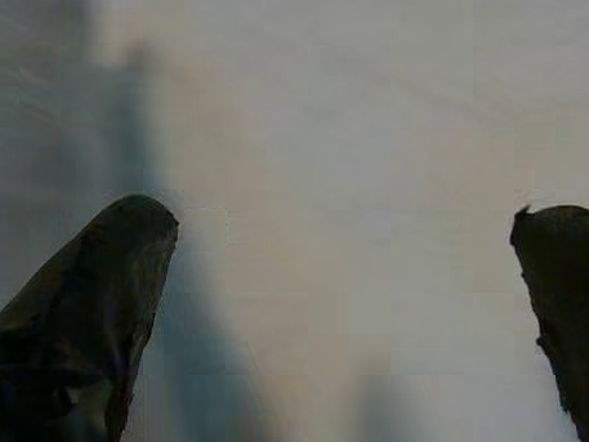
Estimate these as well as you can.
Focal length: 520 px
Question: For the log: distance between the surface at (8, 318) and the surface at (560, 160)?
1: 25 centimeters
2: 39 centimeters
Answer: 1

Question: Measure how far the surface at (413, 401) and the surface at (352, 68) are from each other.
1: 10 centimeters
2: 87 centimeters
3: 43 centimeters
4: 21 centimeters
Answer: 4

Question: ok so the surface at (384, 383) and the surface at (360, 38), which one is further away from the camera in this shot
1: the surface at (384, 383)
2: the surface at (360, 38)
Answer: 2

Question: Looking at this photo, what's the depth of the surface at (560, 160)?
1: 48 centimeters
2: 25 centimeters
Answer: 2

Question: The surface at (8, 318) or the surface at (544, 281), which one's closer?
1: the surface at (544, 281)
2: the surface at (8, 318)
Answer: 2

Question: Please report the distance between the lens and the surface at (413, 401).
1: 10 centimeters
2: 5 centimeters
3: 22 centimeters
Answer: 3

